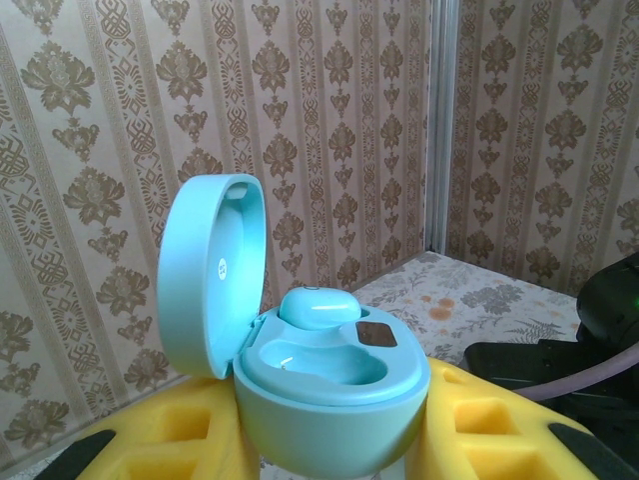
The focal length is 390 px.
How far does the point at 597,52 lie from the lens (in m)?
0.639

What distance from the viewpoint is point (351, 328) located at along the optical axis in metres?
0.090

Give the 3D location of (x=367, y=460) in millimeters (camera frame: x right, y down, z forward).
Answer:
(8, 37, 64)

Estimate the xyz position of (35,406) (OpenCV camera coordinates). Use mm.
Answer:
(-372, 214, 498)

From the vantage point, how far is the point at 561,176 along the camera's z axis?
735mm

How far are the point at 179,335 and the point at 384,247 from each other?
0.852 m

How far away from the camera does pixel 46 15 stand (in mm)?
410

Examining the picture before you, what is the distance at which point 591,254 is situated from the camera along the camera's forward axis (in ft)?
2.410

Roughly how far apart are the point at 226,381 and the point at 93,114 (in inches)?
19.44

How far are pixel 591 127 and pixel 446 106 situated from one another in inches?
11.14

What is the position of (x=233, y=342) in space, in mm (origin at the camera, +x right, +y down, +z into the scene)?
(-19, 22, 84)

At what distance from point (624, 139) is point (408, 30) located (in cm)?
43.5

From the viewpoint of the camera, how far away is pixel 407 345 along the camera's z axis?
8.2cm

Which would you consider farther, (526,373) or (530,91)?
(530,91)

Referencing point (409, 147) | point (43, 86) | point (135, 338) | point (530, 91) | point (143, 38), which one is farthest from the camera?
point (409, 147)

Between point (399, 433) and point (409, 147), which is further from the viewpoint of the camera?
point (409, 147)

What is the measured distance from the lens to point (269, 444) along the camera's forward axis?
6.6 cm

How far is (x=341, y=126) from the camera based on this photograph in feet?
2.360

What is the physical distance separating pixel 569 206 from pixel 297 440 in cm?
83.4

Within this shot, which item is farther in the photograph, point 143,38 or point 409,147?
point 409,147

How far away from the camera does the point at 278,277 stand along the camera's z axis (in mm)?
710

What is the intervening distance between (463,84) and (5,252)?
2.764ft

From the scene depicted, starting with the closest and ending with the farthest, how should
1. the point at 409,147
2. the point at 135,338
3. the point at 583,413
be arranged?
the point at 583,413
the point at 135,338
the point at 409,147
